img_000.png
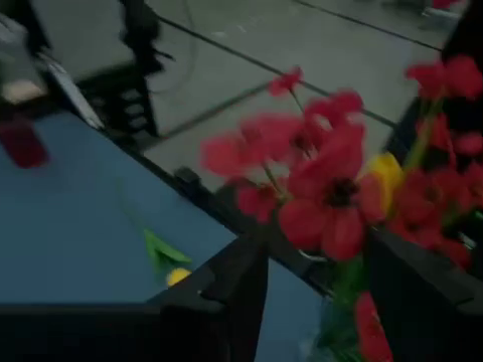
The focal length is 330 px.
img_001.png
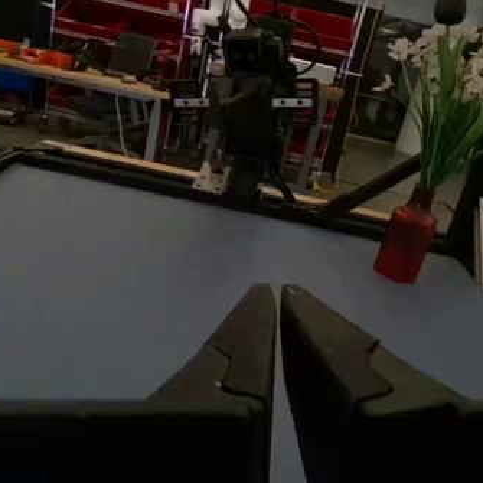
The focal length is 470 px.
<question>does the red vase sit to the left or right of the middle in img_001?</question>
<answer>right</answer>
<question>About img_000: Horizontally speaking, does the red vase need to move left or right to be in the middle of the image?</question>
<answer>right</answer>
